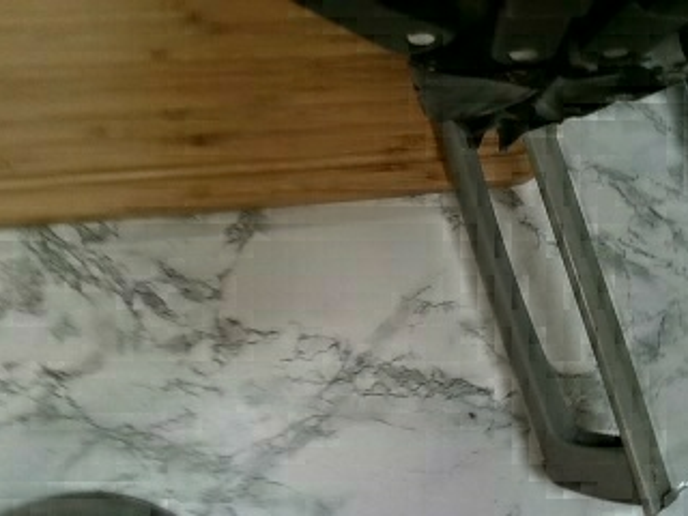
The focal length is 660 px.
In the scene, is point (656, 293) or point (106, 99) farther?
point (656, 293)

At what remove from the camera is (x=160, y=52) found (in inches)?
14.47

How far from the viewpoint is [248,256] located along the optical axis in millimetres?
373

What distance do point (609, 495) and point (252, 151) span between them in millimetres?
255

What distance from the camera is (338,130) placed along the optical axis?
0.379 metres

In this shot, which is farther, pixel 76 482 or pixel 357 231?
pixel 357 231

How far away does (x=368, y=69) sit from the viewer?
388 mm

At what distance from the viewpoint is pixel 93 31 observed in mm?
363

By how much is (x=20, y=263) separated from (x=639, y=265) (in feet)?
1.184

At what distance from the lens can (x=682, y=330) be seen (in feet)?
1.357

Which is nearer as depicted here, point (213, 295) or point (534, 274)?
point (213, 295)

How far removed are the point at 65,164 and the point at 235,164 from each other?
0.280ft

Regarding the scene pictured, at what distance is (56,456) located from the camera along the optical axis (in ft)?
1.103

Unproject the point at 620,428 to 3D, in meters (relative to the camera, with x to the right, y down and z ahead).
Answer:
(0.131, 0.081, 0.310)

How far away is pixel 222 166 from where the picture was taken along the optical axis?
0.363 m

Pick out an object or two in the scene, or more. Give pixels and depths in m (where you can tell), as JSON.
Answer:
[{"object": "handle", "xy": [512, 312], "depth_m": 0.355}, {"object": "glass pane", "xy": [663, 269]}]

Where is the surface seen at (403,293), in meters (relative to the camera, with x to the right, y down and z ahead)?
(0.034, 0.021, 0.385)

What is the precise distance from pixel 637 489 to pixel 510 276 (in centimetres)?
12.1
